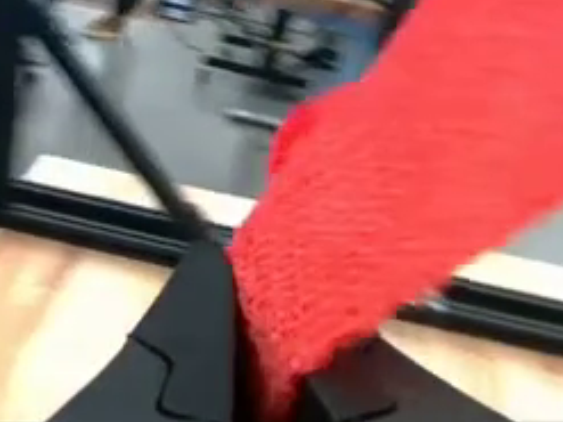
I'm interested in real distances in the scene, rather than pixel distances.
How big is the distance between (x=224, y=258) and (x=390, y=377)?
3.4 cm

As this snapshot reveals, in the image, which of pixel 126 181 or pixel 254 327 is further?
pixel 126 181

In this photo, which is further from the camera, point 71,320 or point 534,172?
point 71,320

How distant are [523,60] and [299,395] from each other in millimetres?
43

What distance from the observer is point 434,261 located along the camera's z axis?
0.08 meters

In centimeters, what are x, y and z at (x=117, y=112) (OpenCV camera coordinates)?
(-15.3, -9.1, 66.2)

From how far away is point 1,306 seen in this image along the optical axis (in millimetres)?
599

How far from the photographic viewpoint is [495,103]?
0.277 ft

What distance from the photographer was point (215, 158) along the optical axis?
2.77 meters

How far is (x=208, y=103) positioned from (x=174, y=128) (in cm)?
38.4

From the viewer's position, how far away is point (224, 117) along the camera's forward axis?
10.298ft

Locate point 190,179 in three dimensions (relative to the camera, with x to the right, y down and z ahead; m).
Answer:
(-0.328, -0.114, 2.569)

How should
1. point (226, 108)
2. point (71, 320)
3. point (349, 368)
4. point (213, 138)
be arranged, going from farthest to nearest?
point (226, 108) → point (213, 138) → point (71, 320) → point (349, 368)

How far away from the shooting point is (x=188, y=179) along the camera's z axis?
2565 mm

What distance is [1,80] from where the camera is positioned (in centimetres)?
63.9

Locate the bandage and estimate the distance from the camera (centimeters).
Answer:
(502, 96), 8.4 centimeters

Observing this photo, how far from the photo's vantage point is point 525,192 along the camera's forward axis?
84mm

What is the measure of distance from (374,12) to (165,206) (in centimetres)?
151.5
